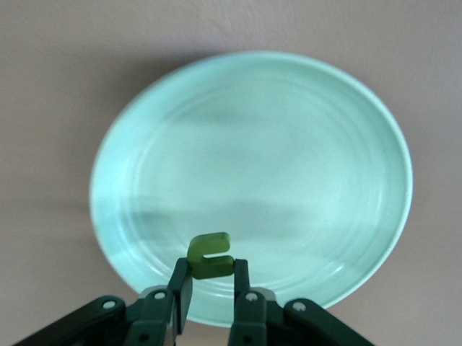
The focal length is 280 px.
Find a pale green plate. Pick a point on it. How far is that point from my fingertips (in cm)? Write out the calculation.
Where the fingertips would meet: pixel (214, 275), depth ≈ 16.4 cm
Pale green plate: pixel (267, 148), depth ≈ 18.0 cm
Forward = object depth - fingertip depth = 18.0 - 16.4 = 1.6 cm
Right of the fingertips ≈ 3.3 cm
Down from the fingertips ≈ -7.6 cm
Straight-line distance = √(forward² + right² + down²) = √(1.6² + 3.3² + (-7.6)²) = 8.4 cm
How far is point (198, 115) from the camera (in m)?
0.169
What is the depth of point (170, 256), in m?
0.208
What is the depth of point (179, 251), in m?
0.208
